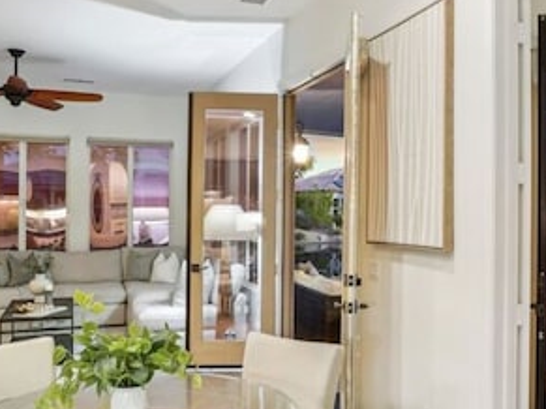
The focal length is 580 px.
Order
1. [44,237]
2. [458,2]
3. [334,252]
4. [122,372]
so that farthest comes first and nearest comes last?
[44,237] → [334,252] → [458,2] → [122,372]

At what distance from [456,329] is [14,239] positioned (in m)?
6.64

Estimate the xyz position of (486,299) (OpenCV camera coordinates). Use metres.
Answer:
(0.89, 0.39, 2.32)

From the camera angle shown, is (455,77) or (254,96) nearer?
(455,77)

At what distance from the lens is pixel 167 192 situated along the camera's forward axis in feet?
26.9

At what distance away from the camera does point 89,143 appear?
7.95 m

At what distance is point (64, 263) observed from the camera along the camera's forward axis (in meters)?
7.24

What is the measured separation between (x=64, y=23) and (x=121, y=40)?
55 cm

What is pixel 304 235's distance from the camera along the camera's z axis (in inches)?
184

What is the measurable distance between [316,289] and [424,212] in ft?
6.02

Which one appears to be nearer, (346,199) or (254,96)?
(346,199)

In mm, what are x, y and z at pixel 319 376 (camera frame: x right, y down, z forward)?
(204, 714, 2404)

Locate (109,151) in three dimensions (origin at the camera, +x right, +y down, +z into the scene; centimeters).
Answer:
(-214, -71, 807)

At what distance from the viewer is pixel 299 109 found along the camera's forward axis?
15.5 ft

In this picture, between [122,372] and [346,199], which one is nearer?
[122,372]

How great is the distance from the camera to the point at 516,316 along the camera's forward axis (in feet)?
7.68

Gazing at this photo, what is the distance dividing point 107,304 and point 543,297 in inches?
201

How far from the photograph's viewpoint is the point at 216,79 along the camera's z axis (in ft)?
23.1

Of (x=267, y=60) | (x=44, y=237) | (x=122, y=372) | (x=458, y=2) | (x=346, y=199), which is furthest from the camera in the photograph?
(x=44, y=237)

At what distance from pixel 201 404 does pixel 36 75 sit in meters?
5.94

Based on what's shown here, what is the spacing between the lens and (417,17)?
2788 mm

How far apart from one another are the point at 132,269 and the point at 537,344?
18.5 ft

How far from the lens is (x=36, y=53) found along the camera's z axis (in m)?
6.03
